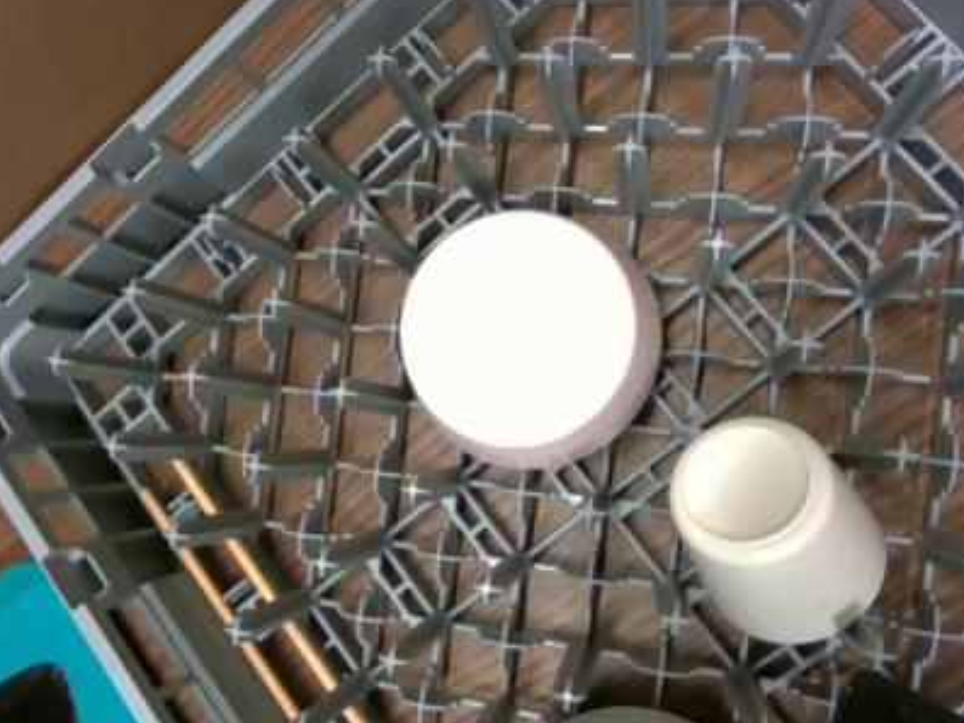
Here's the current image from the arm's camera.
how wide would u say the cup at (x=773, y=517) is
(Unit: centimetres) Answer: 6.3 centimetres.
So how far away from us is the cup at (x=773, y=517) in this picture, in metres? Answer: 0.271 metres.
